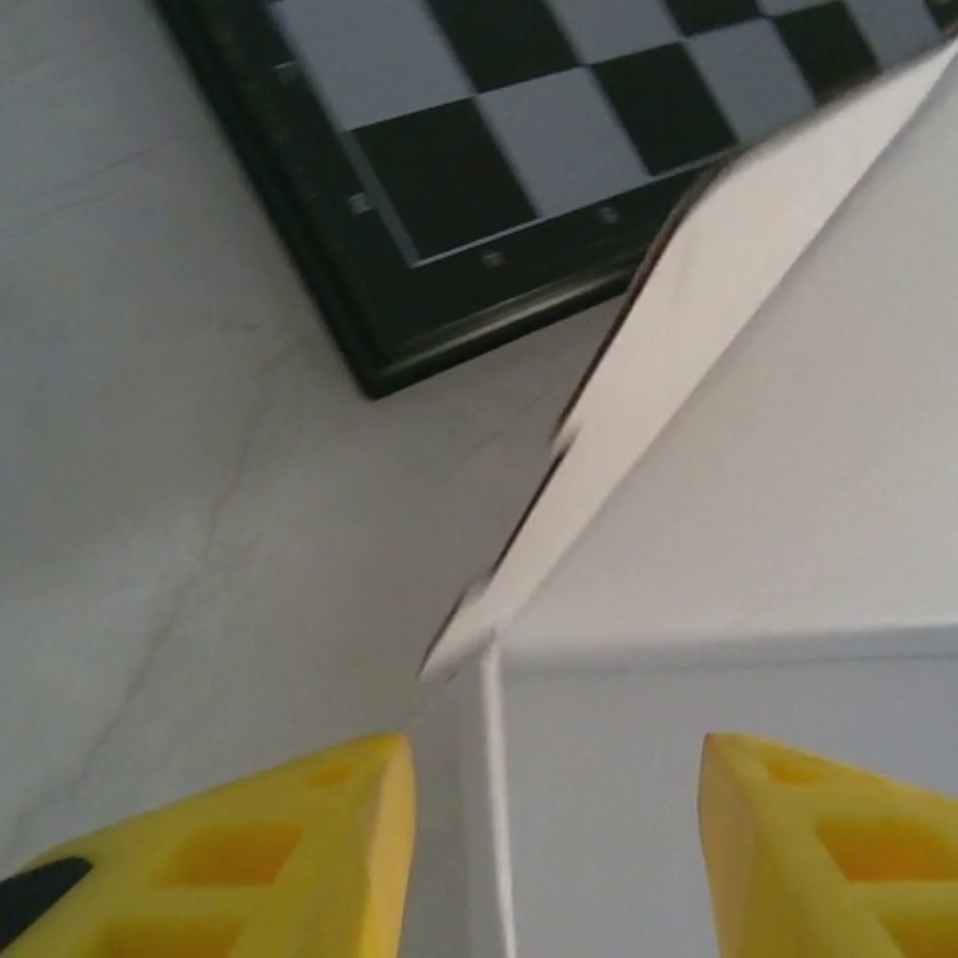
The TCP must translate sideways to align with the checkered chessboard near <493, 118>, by 0.017 meters to the left.
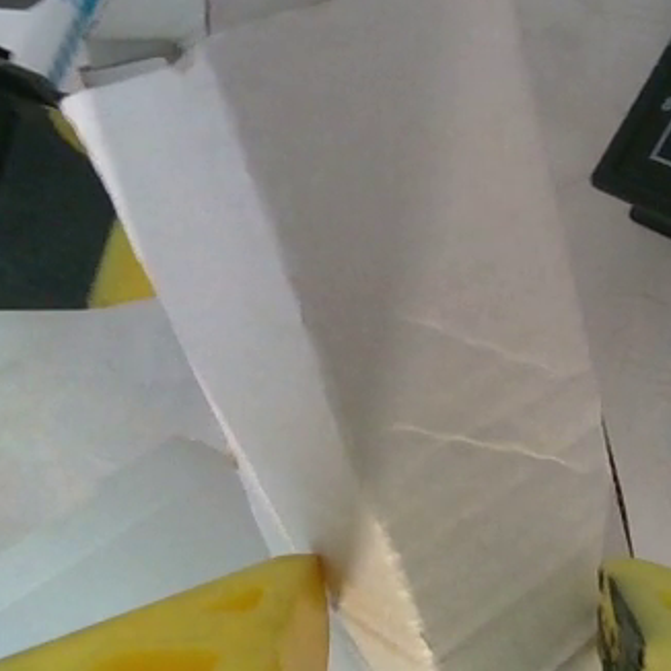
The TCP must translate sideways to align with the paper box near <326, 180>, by 0.011 meters to the left.
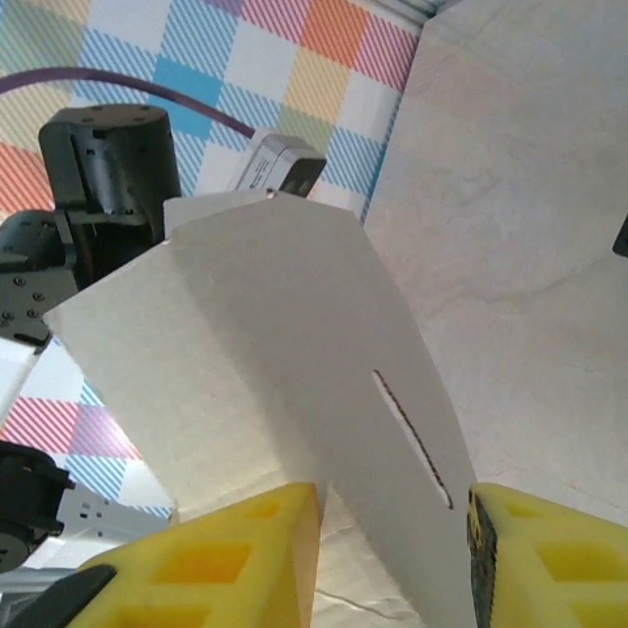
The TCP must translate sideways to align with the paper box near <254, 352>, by 0.025 meters to the left.
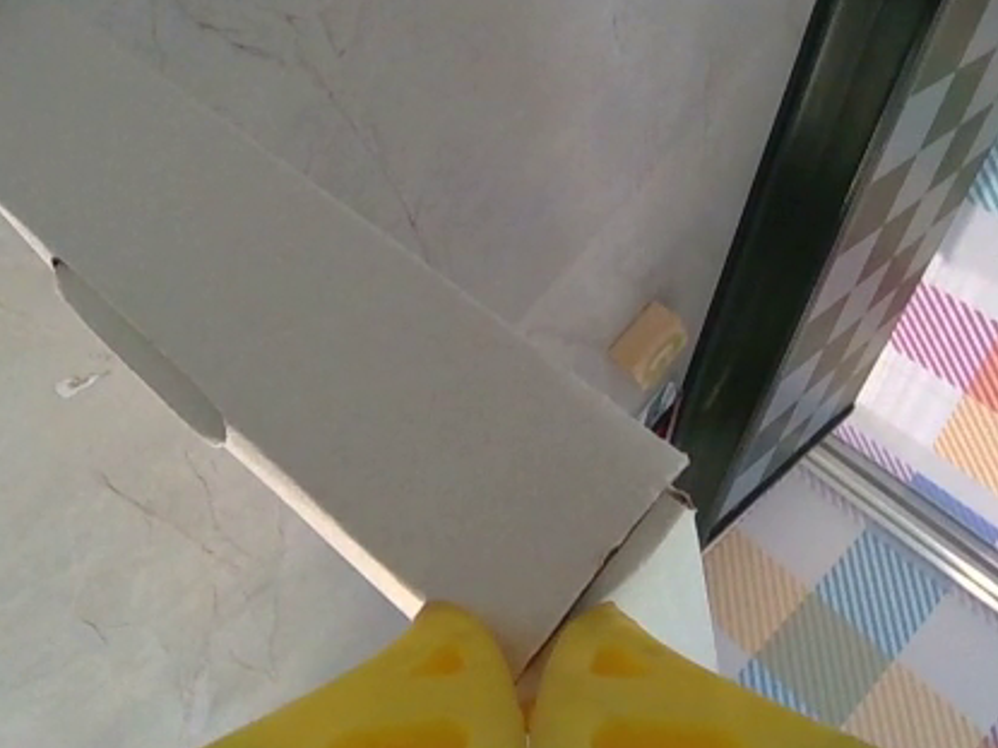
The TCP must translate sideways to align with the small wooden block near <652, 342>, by 0.056 meters to the right.
